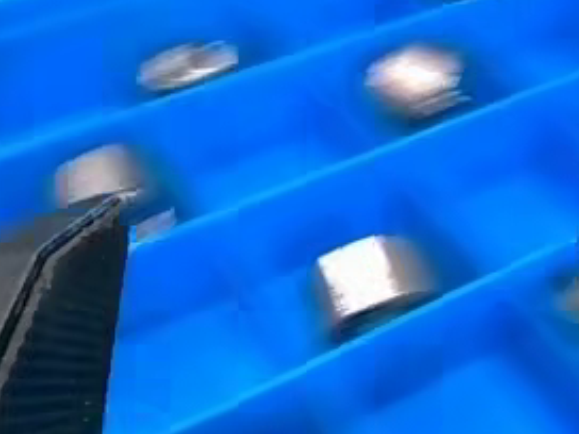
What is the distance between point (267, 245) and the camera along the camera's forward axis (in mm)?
222

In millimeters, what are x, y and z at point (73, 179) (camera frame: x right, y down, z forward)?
(-59, -10, 227)

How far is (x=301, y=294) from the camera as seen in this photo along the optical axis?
223 millimetres

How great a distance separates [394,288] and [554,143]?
0.082m

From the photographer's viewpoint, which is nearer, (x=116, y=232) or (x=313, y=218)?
(x=116, y=232)

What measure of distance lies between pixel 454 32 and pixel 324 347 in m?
0.123

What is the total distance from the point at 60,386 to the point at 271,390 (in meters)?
0.104

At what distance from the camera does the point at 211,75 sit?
0.875ft

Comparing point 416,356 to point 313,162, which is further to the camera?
point 313,162

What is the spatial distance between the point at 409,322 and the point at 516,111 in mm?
83

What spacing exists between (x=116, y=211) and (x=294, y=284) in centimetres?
13.1

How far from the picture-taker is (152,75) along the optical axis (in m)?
0.262

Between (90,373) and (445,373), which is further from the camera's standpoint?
(445,373)

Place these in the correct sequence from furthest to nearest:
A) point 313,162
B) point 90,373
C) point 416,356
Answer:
point 313,162 > point 416,356 > point 90,373

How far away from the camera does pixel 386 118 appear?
0.251m

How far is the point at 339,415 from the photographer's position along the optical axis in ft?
0.630

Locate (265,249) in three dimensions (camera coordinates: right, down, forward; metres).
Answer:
(-0.007, 0.009, 0.222)

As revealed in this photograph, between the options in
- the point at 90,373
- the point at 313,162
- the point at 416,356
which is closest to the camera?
the point at 90,373

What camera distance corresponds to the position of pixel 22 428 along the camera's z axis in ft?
0.229

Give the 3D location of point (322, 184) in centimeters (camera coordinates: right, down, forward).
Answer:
(0.8, -0.9, 22.1)

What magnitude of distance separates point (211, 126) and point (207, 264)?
0.165 feet

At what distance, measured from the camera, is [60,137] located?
0.229m

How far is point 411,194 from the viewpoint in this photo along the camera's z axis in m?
0.231
